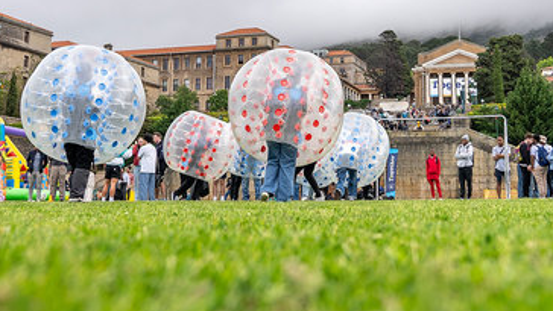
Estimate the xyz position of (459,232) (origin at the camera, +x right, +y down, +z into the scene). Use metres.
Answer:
(1.08, 0.45, 3.82)

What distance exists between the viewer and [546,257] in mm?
2584

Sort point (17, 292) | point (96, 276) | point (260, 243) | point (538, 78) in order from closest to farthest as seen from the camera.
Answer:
point (17, 292) < point (96, 276) < point (260, 243) < point (538, 78)

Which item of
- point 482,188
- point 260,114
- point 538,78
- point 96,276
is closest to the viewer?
point 96,276

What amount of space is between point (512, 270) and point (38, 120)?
38.9 ft

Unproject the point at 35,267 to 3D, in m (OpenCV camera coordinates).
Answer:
(-0.84, 0.39, 2.39)

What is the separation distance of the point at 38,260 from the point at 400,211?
464cm

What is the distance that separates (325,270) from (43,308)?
1093 mm

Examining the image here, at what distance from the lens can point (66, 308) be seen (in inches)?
62.1

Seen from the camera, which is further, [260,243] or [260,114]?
[260,114]

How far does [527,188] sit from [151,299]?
2083cm

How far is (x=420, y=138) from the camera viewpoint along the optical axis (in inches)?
1664

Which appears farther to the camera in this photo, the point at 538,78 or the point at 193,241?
the point at 538,78

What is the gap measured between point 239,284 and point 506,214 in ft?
14.1

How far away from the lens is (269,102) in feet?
36.9

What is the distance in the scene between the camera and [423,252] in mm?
2858

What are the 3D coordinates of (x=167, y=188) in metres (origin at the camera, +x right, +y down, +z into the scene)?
(-7.08, 2.13, 43.65)

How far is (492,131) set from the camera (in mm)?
56996

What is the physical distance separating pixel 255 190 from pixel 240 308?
2081cm

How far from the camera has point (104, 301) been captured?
1.70 metres

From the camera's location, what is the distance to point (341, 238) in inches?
144

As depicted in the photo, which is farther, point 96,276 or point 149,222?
point 149,222

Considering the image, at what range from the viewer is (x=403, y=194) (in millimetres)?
41491
